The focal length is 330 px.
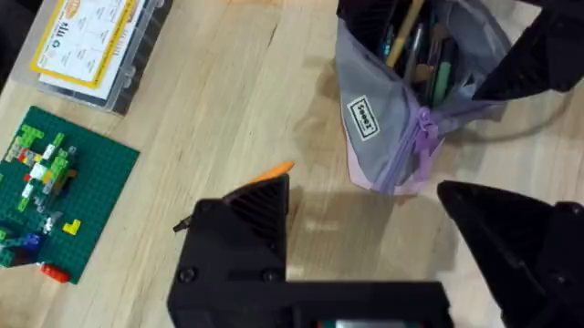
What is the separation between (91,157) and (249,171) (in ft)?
0.621

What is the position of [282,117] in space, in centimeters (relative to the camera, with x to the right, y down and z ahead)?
(-0.8, -5.5, 36.9)

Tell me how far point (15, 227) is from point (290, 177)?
31.9 centimetres

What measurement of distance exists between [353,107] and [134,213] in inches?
10.39

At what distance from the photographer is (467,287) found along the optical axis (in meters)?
0.315

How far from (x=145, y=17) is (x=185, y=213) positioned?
0.752ft

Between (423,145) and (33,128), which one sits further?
(33,128)

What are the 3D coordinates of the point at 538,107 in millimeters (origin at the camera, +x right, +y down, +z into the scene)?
(252, -60, 335)

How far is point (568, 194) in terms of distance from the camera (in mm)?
318

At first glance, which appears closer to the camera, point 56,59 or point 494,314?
point 494,314

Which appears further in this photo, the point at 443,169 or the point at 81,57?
the point at 81,57

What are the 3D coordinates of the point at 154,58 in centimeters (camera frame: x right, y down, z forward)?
(-16.3, -13.2, 40.4)

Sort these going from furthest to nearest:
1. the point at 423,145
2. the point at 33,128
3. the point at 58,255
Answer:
the point at 33,128 > the point at 58,255 > the point at 423,145

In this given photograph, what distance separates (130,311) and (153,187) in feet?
0.437

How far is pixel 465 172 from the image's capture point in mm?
334

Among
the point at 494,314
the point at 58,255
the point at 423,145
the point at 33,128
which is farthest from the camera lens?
the point at 33,128

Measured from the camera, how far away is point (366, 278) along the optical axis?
0.328 metres

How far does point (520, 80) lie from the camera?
0.836ft

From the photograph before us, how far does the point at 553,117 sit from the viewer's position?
1.089 feet

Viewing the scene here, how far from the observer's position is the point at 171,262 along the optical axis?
14.04 inches

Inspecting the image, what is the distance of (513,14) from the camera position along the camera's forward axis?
14.00 inches

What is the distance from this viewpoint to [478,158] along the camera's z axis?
33.5 cm

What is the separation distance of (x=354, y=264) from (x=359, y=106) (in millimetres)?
156
